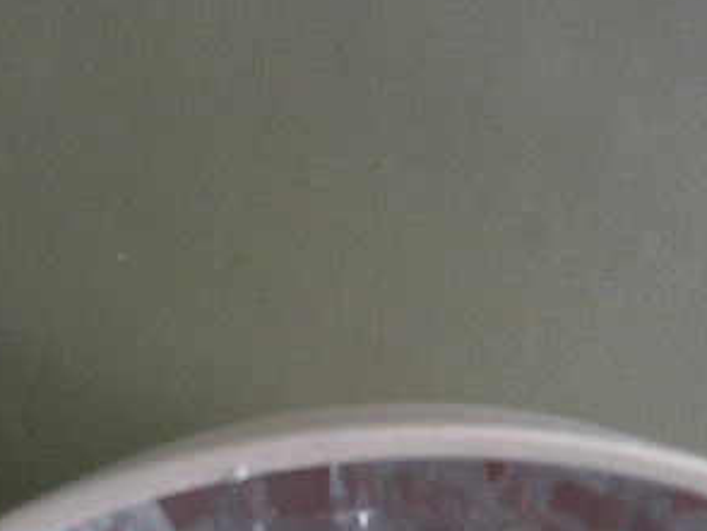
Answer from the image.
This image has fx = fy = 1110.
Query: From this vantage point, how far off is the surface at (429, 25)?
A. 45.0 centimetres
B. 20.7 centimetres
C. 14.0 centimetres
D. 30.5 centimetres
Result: B
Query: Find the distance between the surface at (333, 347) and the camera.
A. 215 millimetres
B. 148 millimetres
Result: A
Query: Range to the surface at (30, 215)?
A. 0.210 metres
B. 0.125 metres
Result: A
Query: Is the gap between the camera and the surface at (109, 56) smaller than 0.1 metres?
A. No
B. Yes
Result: A
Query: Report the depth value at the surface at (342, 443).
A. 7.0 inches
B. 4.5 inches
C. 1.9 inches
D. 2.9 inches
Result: B
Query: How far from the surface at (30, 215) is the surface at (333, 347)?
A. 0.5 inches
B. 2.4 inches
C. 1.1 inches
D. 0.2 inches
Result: B
